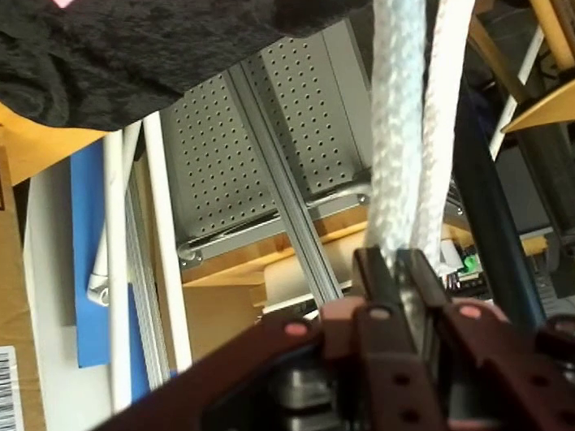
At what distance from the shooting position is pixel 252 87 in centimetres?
113.9

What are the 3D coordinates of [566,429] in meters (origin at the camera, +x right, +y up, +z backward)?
(0.040, -0.031, -0.087)

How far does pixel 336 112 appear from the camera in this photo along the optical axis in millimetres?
1164

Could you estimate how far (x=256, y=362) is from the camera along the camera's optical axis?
10.9 centimetres

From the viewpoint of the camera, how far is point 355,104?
1151 millimetres

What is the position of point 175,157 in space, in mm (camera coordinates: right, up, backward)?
(-241, 126, -1282)

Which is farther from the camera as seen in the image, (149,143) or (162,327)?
(162,327)

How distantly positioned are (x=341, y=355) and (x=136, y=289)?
50.55 inches

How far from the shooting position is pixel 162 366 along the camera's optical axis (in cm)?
135.7

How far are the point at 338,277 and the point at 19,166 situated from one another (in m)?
0.634

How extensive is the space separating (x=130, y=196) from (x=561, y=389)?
1218 millimetres

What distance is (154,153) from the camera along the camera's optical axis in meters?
1.193

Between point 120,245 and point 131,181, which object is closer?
point 120,245

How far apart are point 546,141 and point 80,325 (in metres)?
2.148

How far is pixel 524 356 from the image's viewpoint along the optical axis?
10.6 centimetres

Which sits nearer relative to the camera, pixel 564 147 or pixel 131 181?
pixel 131 181

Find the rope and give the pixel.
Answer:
(397, 73)

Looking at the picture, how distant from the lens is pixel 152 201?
1.226 metres
